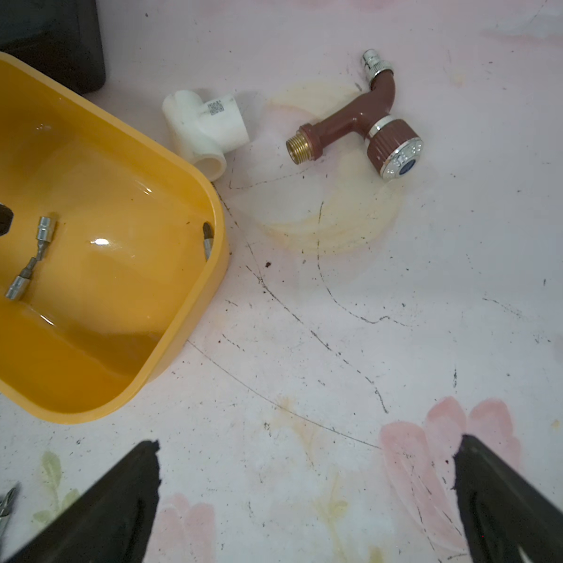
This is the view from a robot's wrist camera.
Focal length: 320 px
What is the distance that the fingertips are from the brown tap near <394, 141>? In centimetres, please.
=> The gap is 21.2 cm.
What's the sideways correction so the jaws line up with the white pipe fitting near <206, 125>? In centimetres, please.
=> Just about 7.7 cm left.
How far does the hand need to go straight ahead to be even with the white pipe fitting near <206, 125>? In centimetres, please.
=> About 20.0 cm.
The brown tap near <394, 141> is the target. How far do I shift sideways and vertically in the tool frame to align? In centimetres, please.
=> The in-plane displacement from the gripper axis to the brown tap near <394, 141> amounts to 6.5 cm right and 6.6 cm up.
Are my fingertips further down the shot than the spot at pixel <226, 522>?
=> No.
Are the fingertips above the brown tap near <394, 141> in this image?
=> No.
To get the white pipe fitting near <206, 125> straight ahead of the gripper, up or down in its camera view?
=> Head up to aim at the white pipe fitting near <206, 125>.
